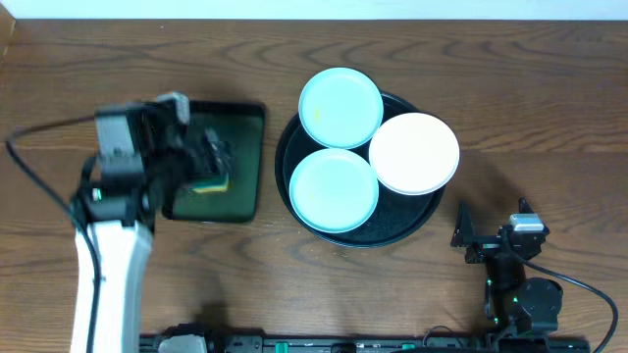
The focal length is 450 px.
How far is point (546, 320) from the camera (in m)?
0.577
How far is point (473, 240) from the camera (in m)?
0.703
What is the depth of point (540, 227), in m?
0.702
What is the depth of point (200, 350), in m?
0.660
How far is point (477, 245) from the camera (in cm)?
68.9
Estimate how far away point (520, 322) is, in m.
0.612
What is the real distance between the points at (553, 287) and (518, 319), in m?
0.066
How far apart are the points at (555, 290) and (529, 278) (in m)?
0.035
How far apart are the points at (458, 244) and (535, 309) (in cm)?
16.1
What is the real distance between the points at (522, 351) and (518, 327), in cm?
3.9
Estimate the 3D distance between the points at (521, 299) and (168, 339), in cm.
50.7
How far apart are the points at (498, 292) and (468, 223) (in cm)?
11.3
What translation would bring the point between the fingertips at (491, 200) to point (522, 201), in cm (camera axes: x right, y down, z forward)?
4.8, 0.1, -1.2
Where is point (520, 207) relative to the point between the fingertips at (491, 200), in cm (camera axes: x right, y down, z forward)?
4.8, 1.1, -0.3
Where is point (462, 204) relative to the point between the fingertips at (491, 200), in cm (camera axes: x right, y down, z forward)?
-5.3, 0.6, -1.3
